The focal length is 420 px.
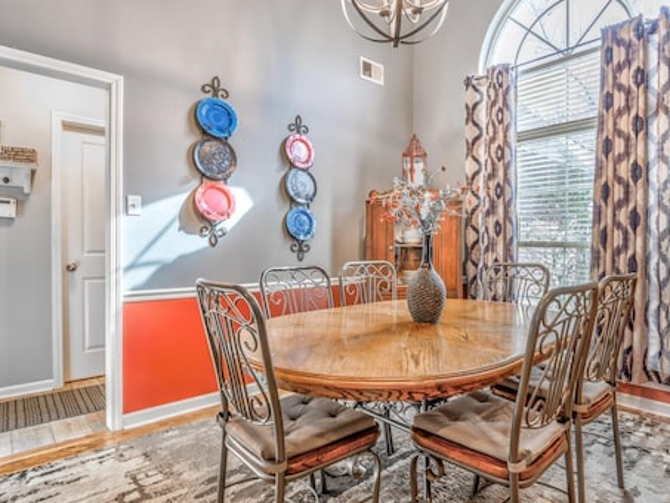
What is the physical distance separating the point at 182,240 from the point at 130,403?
3.40 ft

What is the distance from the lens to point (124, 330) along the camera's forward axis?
2.72 metres

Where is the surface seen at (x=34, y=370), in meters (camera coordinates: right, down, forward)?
(-2.21, 0.89, 3.45)

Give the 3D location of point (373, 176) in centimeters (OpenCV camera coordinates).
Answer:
(38, -71, 397)

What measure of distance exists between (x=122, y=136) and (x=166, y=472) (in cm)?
188

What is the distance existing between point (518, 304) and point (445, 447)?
1.26 metres

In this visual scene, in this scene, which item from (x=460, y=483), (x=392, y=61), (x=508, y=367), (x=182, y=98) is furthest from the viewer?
(x=392, y=61)

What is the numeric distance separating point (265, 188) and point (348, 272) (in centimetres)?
111

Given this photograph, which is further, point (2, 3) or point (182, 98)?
point (182, 98)

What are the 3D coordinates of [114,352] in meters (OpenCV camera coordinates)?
(-1.30, 0.61, 2.71)

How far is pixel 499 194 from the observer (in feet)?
10.7

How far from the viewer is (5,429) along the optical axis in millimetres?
2785

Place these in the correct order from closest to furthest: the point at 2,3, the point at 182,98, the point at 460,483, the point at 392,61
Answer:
1. the point at 460,483
2. the point at 2,3
3. the point at 182,98
4. the point at 392,61

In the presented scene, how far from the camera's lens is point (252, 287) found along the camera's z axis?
3.19 metres

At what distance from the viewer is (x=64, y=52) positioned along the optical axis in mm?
2522

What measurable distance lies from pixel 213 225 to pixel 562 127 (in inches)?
106

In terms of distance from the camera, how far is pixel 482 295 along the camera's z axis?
11.2ft

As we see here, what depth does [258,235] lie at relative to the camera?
10.6ft

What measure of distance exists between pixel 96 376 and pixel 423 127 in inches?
144

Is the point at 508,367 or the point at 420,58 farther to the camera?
the point at 420,58

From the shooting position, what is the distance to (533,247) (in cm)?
325

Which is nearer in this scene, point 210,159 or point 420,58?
point 210,159

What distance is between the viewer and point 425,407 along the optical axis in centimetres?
207
